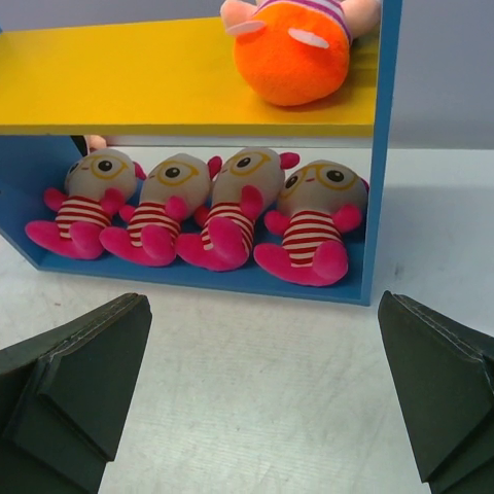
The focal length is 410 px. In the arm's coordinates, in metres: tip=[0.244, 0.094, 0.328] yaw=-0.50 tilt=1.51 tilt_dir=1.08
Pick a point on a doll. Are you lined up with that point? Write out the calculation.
Doll: pixel (292, 43)
Where the gripper would land if it went straight down: (317, 457)
Gap right in the picture ≈ 0.021 m (as if seen from straight overhead; perspective puts the point's pixel left of the landing spot)
Gap up in the picture ≈ 0.202 m
Picture right, in the arm's axes = (cos(yaw), sin(yaw)) = (cos(-0.50), sin(-0.50)) = (0.878, -0.479)
Picture up, in the arm's axes = (-sin(yaw), cos(yaw)) = (0.479, 0.878)
Move = gap right × picture right + gap up × picture up = 0.021 × (0.878, -0.479) + 0.202 × (0.479, 0.878) = (0.115, 0.167) m
New position = tip + move = (0.244, 0.094) + (0.115, 0.167) = (0.359, 0.261) m
Distance to move = √(0.115² + 0.167²) = 0.203 m
Lined up (within 0.02 m)? 0.203 ≥ 0.02, so no
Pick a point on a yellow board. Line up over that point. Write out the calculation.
Yellow board: pixel (162, 77)
Where the gripper would land if it went straight down: (317, 457)
Gap right in the picture ≈ -0.110 m
Gap up in the picture ≈ 0.290 m
Picture right, in the arm's axes = (cos(yaw), sin(yaw)) = (cos(-0.50), sin(-0.50)) = (0.878, -0.479)
Picture up, in the arm's axes = (-sin(yaw), cos(yaw)) = (0.479, 0.878)
Move = gap right × picture right + gap up × picture up = -0.110 × (0.878, -0.479) + 0.290 × (0.479, 0.878) = (0.042, 0.307) m
New position = tip + move = (0.244, 0.094) + (0.042, 0.307) = (0.286, 0.401) m
Distance to move = √(0.042² + 0.307²) = 0.310 m
Already lined up (within 0.02 m)? 0.310 ≥ 0.02, so no
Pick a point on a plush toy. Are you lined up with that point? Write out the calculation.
Plush toy: pixel (251, 177)
Where the gripper would land if it went straight down: (317, 457)
Gap right in the picture ≈ -0.056 m
Gap up in the picture ≈ 0.319 m
Picture right, in the arm's axes = (cos(yaw), sin(yaw)) = (cos(-0.50), sin(-0.50)) = (0.878, -0.479)
Picture up, in the arm's axes = (-sin(yaw), cos(yaw)) = (0.479, 0.878)
Move = gap right × picture right + gap up × picture up = -0.056 × (0.878, -0.479) + 0.319 × (0.479, 0.878) = (0.104, 0.307) m
New position = tip + move = (0.244, 0.094) + (0.104, 0.307) = (0.348, 0.401) m
Distance to move = √(0.104² + 0.307²) = 0.324 m
Lined up (within 0.02 m)? 0.324 ≥ 0.02, so no
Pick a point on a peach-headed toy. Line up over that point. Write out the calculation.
Peach-headed toy: pixel (176, 189)
Where the gripper would land if it went straight down: (317, 457)
Gap right in the picture ≈ -0.164 m
Gap up in the picture ≈ 0.323 m
Picture right, in the arm's axes = (cos(yaw), sin(yaw)) = (cos(-0.50), sin(-0.50)) = (0.878, -0.479)
Picture up, in the arm's axes = (-sin(yaw), cos(yaw)) = (0.479, 0.878)
Move = gap right × picture right + gap up × picture up = -0.164 × (0.878, -0.479) + 0.323 × (0.479, 0.878) = (0.011, 0.362) m
New position = tip + move = (0.244, 0.094) + (0.011, 0.362) = (0.255, 0.456) m
Distance to move = √(0.011² + 0.362²) = 0.362 m
Already lined up (within 0.02 m)? 0.362 ≥ 0.02, so no
